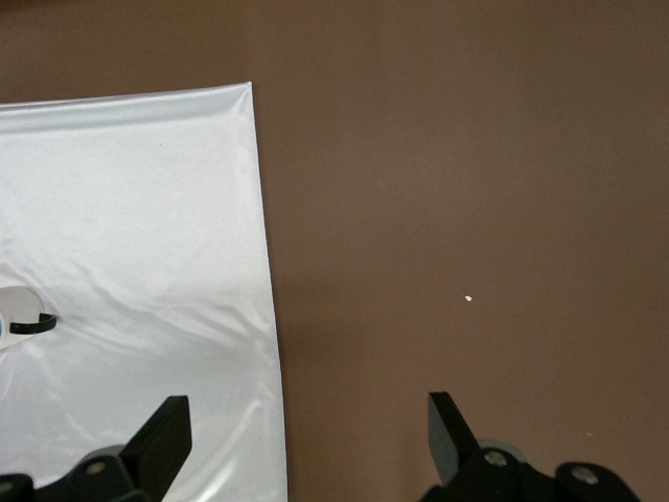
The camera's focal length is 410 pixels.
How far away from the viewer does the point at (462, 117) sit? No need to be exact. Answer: Approx. 61 centimeters
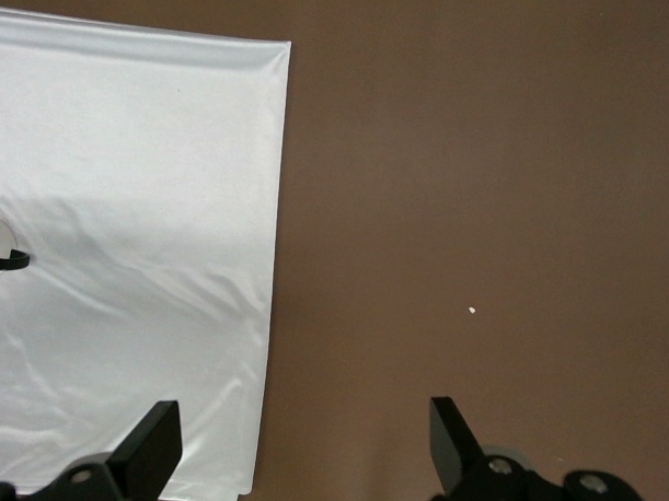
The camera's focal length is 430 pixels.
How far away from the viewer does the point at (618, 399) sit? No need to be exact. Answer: Approx. 67 centimeters
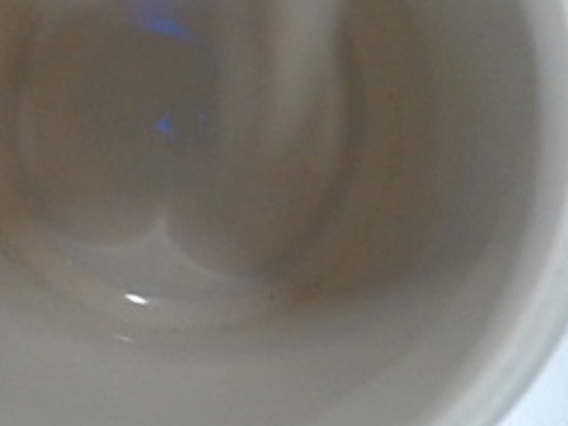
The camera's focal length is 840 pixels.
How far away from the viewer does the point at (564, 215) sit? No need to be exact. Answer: Approx. 18 centimeters
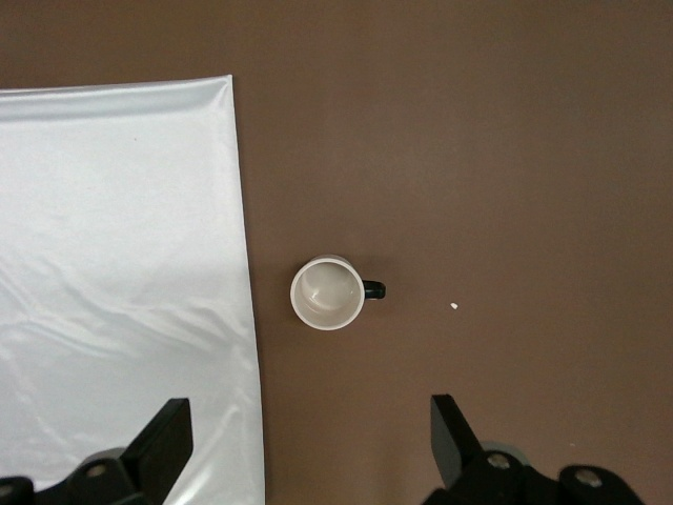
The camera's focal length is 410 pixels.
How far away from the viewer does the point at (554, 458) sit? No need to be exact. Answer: Approx. 64 centimeters
